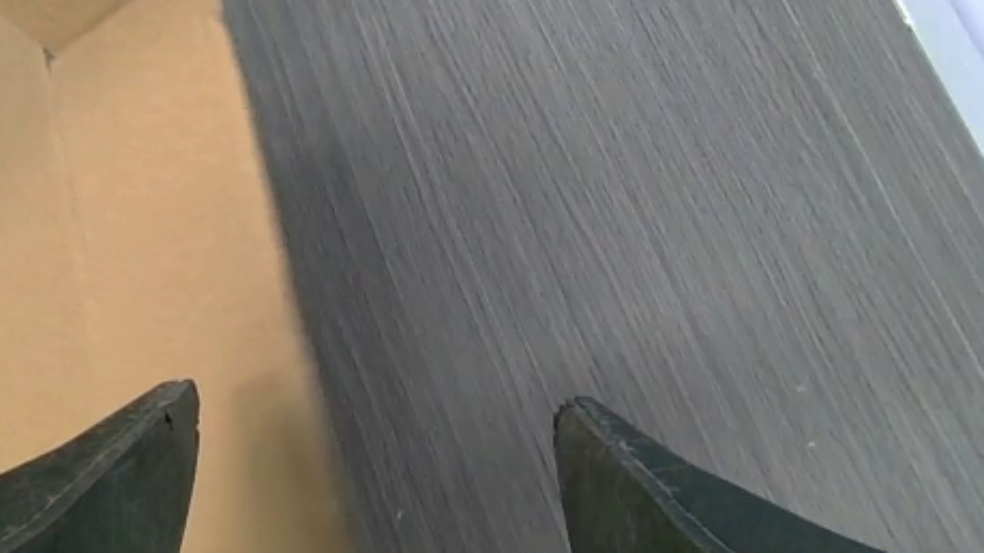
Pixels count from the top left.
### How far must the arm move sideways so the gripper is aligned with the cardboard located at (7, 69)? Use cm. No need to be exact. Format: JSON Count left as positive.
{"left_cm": 10}

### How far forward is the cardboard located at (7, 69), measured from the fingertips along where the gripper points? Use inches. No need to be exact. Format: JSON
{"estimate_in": 4}

